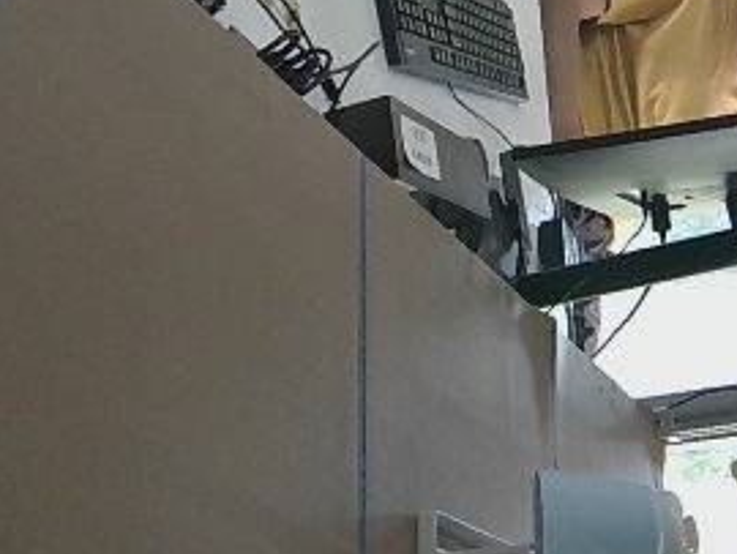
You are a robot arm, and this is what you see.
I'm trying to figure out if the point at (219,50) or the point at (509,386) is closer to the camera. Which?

the point at (219,50)

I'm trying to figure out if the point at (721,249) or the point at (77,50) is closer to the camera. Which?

the point at (77,50)

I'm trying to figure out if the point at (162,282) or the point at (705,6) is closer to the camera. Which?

the point at (162,282)

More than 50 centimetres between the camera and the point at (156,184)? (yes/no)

yes

